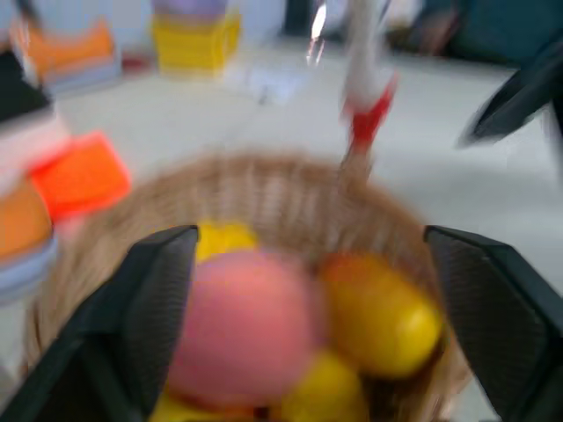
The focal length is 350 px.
Question: Find the depth of point (553, 87).
(A) 0.246 meters
(B) 0.153 meters
Answer: B

Question: Along the viewing direction, how far away is the peach at (243, 338)?
(A) 0.232 meters
(B) 0.142 meters
Answer: B

Question: Give me the depth of point (462, 40).
(A) 1.763 meters
(B) 7.317 meters
(C) 0.865 meters
(D) 3.592 meters
Answer: C

Question: I want the depth gap: how far behind point (37, 216) is point (275, 112)?
(A) 0.434 meters
(B) 0.227 meters
Answer: B

Question: Would you say point (455, 273) or point (48, 315) is farther from the camera?
(A) point (455, 273)
(B) point (48, 315)
Answer: B

Question: Camera distance of point (476, 133)?
(A) 0.283 meters
(B) 0.150 meters
Answer: B

Question: Please compute the straight-line distance between point (37, 216) and the peach at (243, 338).
(A) 0.105 meters
(B) 0.224 meters
Answer: B

